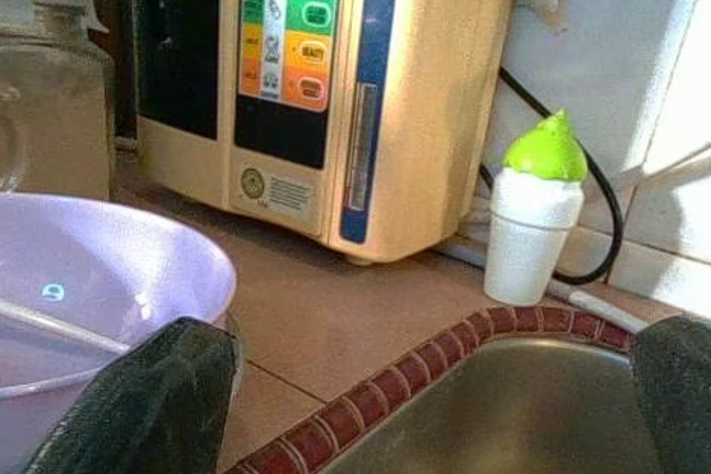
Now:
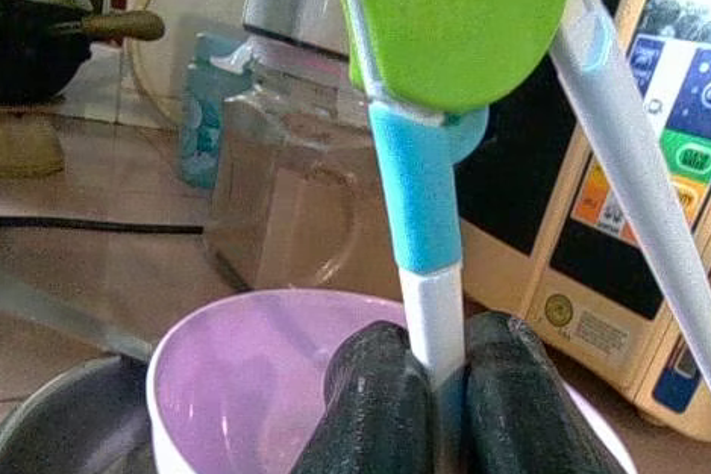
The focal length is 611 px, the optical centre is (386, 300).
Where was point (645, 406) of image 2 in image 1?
[338, 247]
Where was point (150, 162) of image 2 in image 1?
out of view
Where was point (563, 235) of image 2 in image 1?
[237, 112]
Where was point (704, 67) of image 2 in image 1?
out of view
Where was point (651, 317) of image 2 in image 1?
[321, 166]
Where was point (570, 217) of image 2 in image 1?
[239, 93]
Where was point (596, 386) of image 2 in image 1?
[304, 244]
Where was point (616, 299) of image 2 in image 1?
[291, 158]
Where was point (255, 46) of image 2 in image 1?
out of view
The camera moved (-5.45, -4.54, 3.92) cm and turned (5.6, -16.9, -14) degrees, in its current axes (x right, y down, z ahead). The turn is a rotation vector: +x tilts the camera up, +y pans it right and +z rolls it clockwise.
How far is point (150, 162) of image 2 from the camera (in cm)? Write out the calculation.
Match in image 1: out of view, so can't triangulate
Depth by eye ≈ 57.6 cm
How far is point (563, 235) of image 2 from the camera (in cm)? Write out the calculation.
Match in image 1: (237, 112)
Lens distortion: small
Without the rotation = (237, 112) rotated by (-5.6, 16.9, 14) degrees = (460, 171)
Parallax in x = 460 - 563 = -103 px
Pixels from centre = 460 - 386 = 74 px
Depth = (focal length * move right - pixels from centre * move ahead) / parallax = (611 * (-5.45) - 74 * 3.92) / (-103) = (-3329.95 - 290.08) / (-103) = -3620.03 / (-103) = 35.1 cm
